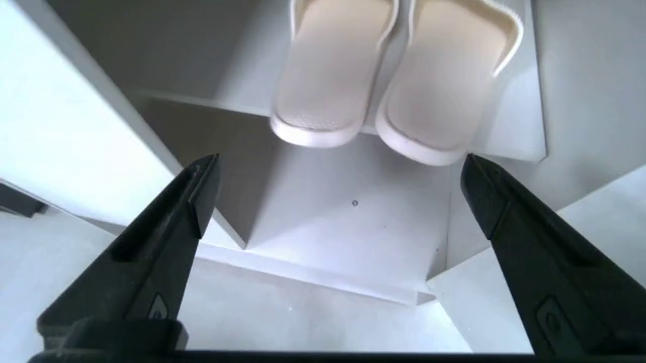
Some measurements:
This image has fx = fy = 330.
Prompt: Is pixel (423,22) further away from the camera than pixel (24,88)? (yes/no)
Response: yes

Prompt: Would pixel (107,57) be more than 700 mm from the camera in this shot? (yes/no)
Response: no

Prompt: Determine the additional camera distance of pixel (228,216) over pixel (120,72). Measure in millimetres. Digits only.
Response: 166

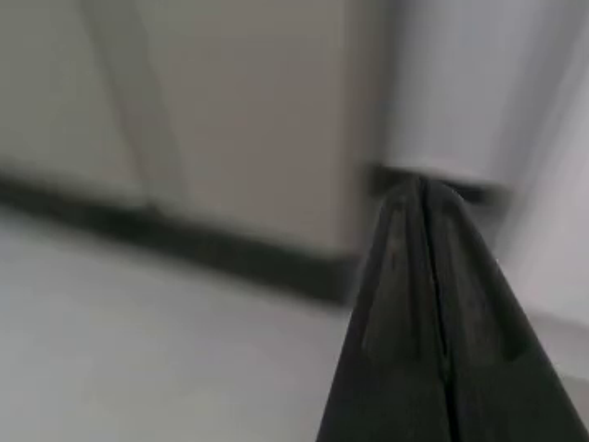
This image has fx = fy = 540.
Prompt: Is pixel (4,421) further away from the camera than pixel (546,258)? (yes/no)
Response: yes

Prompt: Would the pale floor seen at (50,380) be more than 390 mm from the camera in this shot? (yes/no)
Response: yes

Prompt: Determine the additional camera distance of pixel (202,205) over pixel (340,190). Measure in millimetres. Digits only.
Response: 103

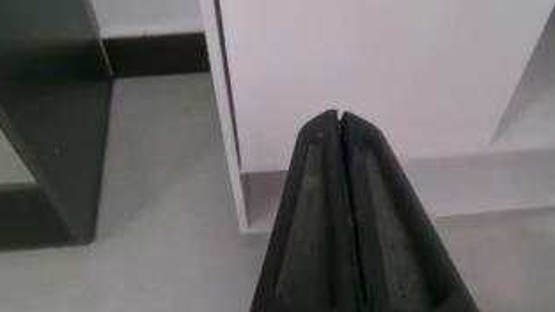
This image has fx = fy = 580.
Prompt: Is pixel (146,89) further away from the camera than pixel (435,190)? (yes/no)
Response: yes

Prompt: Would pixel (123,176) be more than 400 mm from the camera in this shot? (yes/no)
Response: yes

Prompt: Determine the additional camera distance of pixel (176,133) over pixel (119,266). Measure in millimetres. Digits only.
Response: 101

